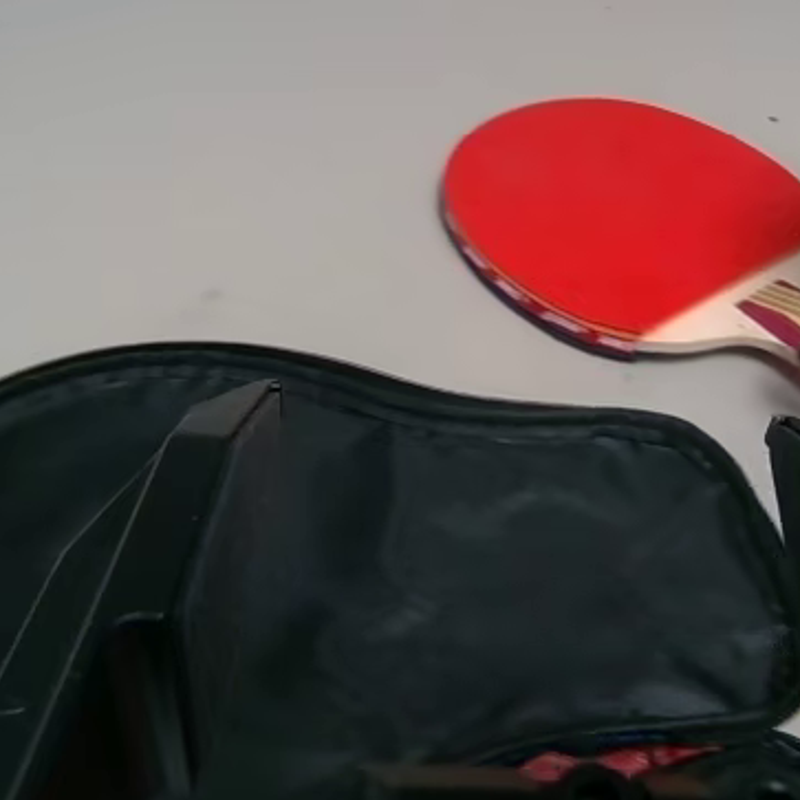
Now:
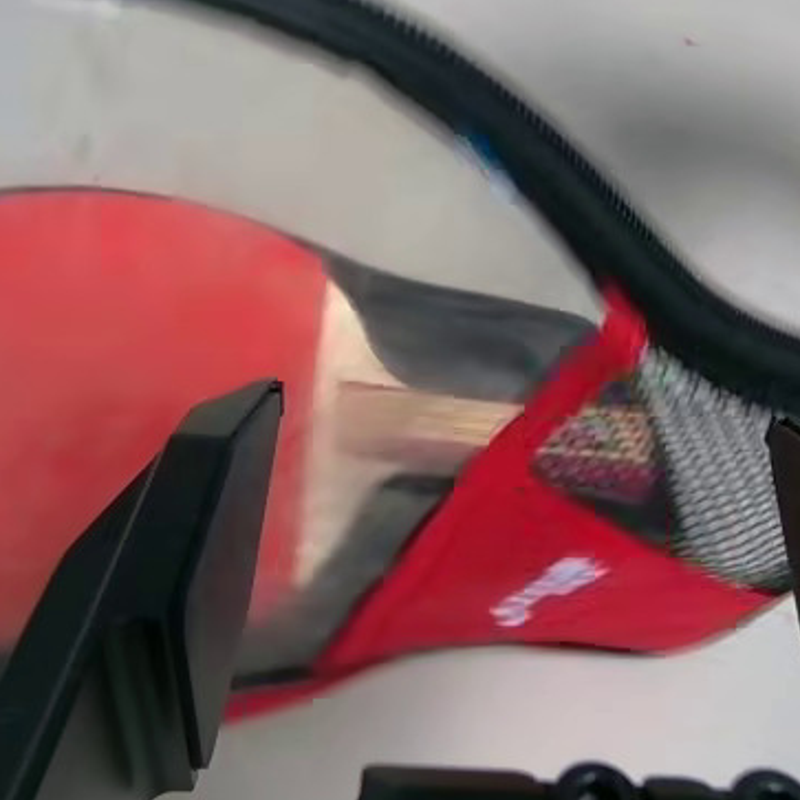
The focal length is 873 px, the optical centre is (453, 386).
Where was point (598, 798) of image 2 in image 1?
on the gripper
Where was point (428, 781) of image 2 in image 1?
on the gripper
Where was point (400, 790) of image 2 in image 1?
on the gripper
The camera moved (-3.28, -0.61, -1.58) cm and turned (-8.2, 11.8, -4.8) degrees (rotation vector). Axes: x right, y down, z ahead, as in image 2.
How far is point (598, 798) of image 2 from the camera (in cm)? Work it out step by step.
Match in image 1: it moves with the camera, so can't triangulate
Estimated depth ≈ 6.1 cm
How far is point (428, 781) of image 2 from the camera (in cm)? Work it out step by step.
Match in image 1: it moves with the camera, so can't triangulate
Estimated depth ≈ 6.1 cm
